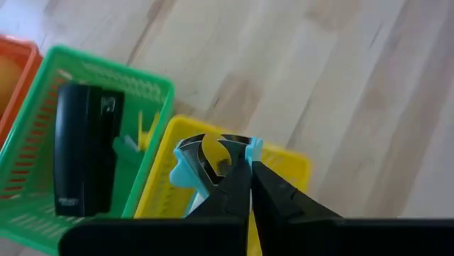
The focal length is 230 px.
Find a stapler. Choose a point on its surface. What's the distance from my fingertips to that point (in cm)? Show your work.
Where the fingertips would meet: pixel (250, 171), depth ≈ 11.0 cm
Stapler: pixel (84, 149), depth ≈ 21.4 cm
Forward = object depth - fingertip depth = 21.4 - 11.0 = 10.4 cm
Right of the fingertips ≈ -14.6 cm
Down from the fingertips ≈ -0.2 cm
Distance = √(forward² + right² + down²) = √(10.4² + (-14.6)² + (-0.2)²) = 17.9 cm
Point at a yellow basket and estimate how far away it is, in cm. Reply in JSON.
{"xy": [287, 164], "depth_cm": 20.5}
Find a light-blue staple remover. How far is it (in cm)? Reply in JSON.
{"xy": [186, 171], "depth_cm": 13.6}
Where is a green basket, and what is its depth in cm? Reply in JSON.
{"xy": [99, 75], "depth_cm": 22.0}
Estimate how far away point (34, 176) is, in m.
0.215
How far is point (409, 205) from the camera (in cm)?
25.7
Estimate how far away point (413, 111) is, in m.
0.266
